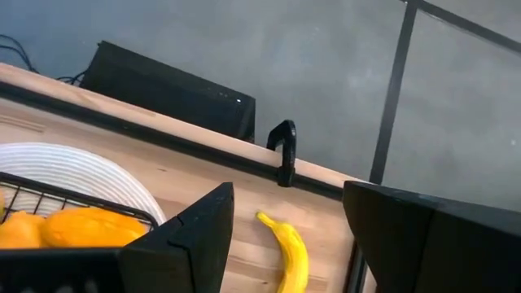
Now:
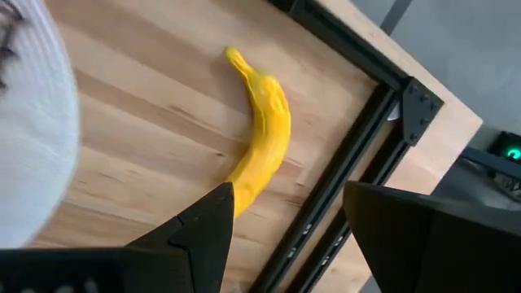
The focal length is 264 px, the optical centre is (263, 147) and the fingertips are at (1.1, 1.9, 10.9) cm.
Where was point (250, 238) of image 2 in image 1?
out of view
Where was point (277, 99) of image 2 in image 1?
[293, 237]
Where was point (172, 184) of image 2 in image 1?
out of view
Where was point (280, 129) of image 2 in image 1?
[300, 255]
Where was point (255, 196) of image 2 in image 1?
out of view
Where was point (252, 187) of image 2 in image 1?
out of view
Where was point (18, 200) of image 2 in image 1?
out of view
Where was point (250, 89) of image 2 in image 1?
[275, 234]
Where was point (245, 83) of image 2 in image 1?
[272, 231]
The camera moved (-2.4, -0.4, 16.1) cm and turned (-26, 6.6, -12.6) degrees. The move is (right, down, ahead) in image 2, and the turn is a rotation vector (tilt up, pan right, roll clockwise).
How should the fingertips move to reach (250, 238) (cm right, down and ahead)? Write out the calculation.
In image 1: out of view, so can't triangulate
Depth ~ 32.0 cm
Right of the camera = (x - centre x) * depth / focal length = (250 - 263) * 32.0 / 264 = -1.6 cm
Down from the camera = (y - centre y) * depth / focal length = (238 - 147) * 32.0 / 264 = 11.0 cm
From the fingertips = (right, down, depth) - fingertips = (-1.6, 11.0, 32.0) - (1.1, 1.9, 10.9) = (-2.7, 9.1, 21.1) cm
Between the fingers? no
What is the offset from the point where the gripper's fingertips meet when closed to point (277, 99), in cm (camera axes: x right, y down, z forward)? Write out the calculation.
In image 1: (293, 237)
Lens distortion: small
With the camera's turn undone = (293, 237) rotated by (26, -6.6, 12.6) degrees = (255, 115)
Shift in x = 255 - 277 = -22 px
Pixels from centre = 255 - 263 = -8 px
Depth = (focal length * move right - pixels from centre * move ahead) / shift = (264 * (-2.4) - (-8) * 16.1) / (-22) = (-633.6 - (-128.8)) / (-22) = -504.8 / (-22) = 22.9 cm
Right of the camera = (x - centre x) * depth / focal length = (277 - 263) * 22.9 / 264 = 1.2 cm
Down from the camera = (y - centre y) * depth / focal length = (99 - 147) * 22.9 / 264 = -4.2 cm
From the fingertips = (right, down, depth) - fingertips = (1.2, -4.2, 22.9) - (1.1, 1.9, 10.9) = (0.1, -6.1, 12.0) cm
Between the fingers? no
